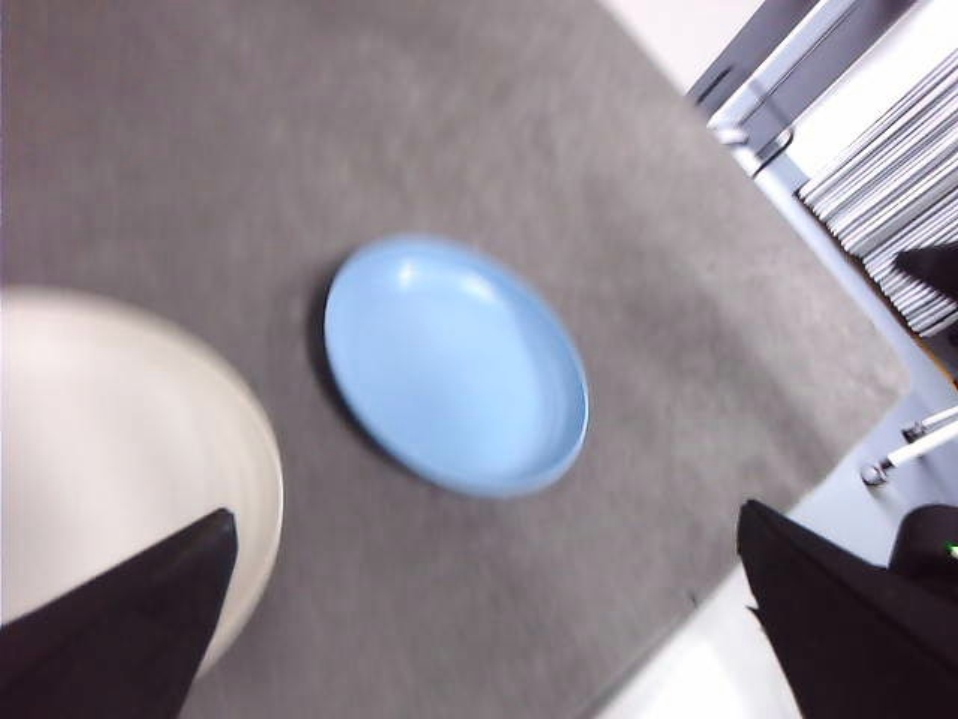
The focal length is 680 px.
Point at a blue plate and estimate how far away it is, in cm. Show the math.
Location: (452, 364)
Opposite edges: (334, 277), (576, 458)
Size in the image = √((576 − 334)² + (458 − 277)²) = 302 px
Real size ≈ 20.1 cm
Depth = focal length × real size / size in the image = 680 × 20.1 / 302 = 45.3 cm
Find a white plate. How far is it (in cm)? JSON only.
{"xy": [121, 451], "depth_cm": 33.5}
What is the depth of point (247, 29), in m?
0.575
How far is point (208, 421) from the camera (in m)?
0.360
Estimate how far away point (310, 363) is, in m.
0.422
